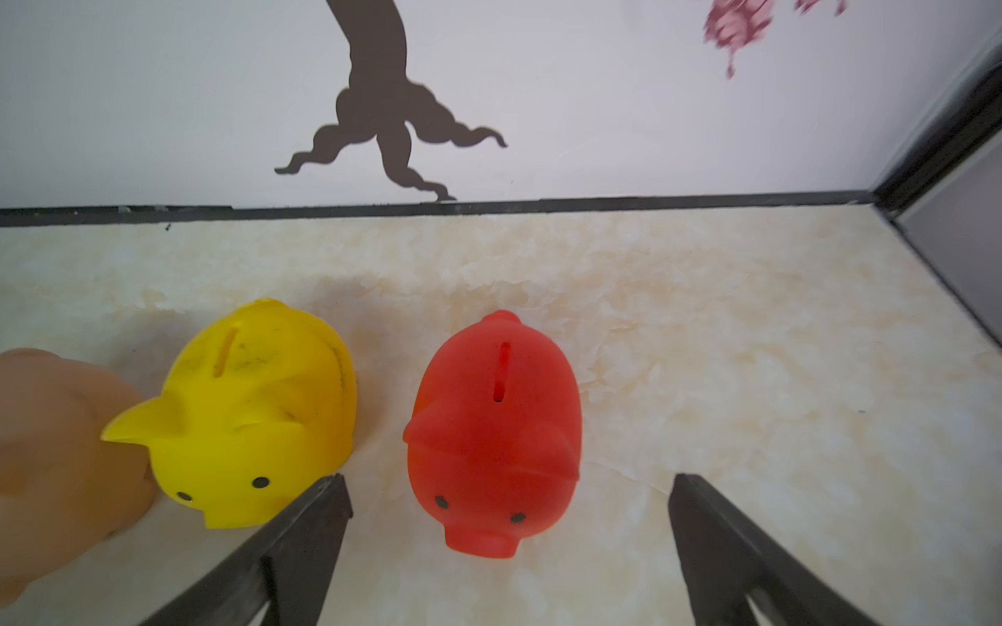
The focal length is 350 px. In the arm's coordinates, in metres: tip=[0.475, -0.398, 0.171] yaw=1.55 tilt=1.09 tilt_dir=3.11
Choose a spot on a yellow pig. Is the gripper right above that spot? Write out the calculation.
Yellow pig: pixel (254, 412)
Spot straight below the gripper: (500, 527)
Offset right in the image ~ -0.117 m
Offset up in the image ~ 0.043 m
Image right, in the arm's axes = (cos(yaw), sin(yaw)) = (cos(1.55), sin(1.55)) = (0.021, 1.000)
Image up, in the arm's axes = (-sin(yaw), cos(yaw)) = (-1.000, 0.021)
Move = offset right * image right + offset up * image up = -0.117 * (0.021, 1.000) + 0.043 * (-1.000, 0.021) = (-0.045, -0.116) m
Target = tip + move = (0.475, -0.398) + (-0.045, -0.116) = (0.430, -0.514) m
Length of the move = sqrt((-0.045)**2 + (-0.116)**2) = 0.124 m
Lined up (within 0.02 m)? 0.124 >= 0.02, so no
